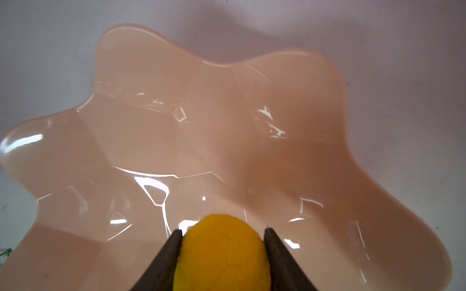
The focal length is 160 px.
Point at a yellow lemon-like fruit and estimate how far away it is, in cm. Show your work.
Pixel: (222, 258)
Edges: (179, 252), (266, 252)
Size in the image = 266 - 179 = 87 px
Physical size ~ 4.2 cm
Depth = focal length * physical size / size in the image = 160 * 4.2 / 87 = 7.7 cm
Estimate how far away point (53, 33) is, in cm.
16.0
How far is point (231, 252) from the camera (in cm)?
7.4
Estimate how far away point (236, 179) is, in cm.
13.4
